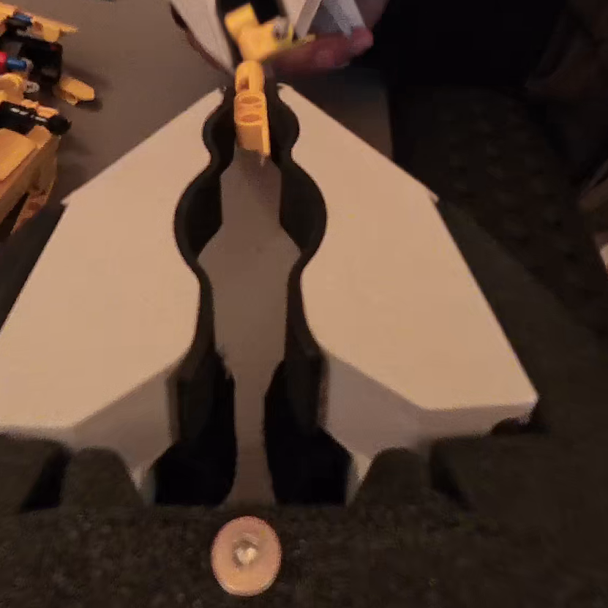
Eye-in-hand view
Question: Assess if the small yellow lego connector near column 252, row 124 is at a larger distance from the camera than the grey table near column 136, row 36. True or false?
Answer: false

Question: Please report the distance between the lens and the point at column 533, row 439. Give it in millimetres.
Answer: From where the picture was taken, the point at column 533, row 439 is about 71 millimetres away.

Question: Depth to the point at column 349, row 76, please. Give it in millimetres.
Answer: In camera coordinates, the point at column 349, row 76 has a depth of 367 millimetres.

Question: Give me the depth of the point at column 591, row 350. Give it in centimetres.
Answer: Seen from the camera, the point at column 591, row 350 lies at a depth of 8 centimetres.

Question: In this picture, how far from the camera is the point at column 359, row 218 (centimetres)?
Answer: The distance between the lens and the point at column 359, row 218 is 9 centimetres.

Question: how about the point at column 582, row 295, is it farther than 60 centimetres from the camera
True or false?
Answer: false

